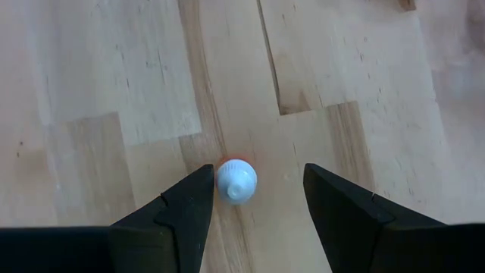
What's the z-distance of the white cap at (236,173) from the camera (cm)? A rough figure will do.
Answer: The white cap at (236,173) sits about 10 centimetres away.
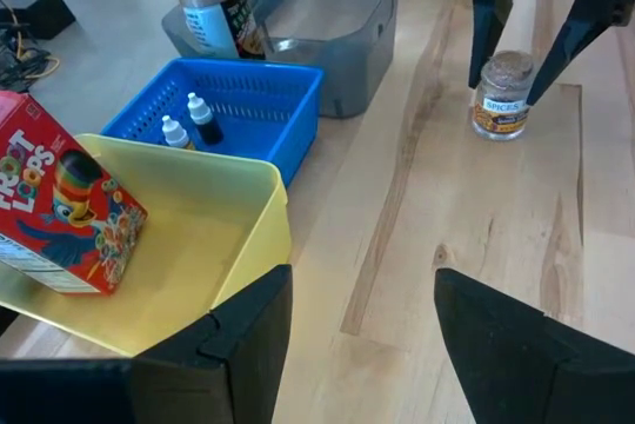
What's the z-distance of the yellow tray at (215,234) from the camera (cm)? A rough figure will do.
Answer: The yellow tray at (215,234) sits about 29 centimetres away.
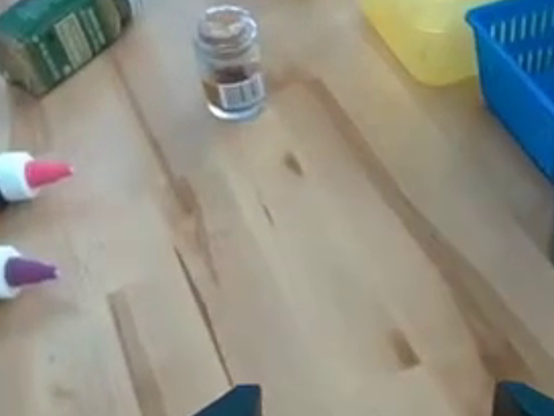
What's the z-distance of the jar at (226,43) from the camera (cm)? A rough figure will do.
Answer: The jar at (226,43) sits about 39 centimetres away.
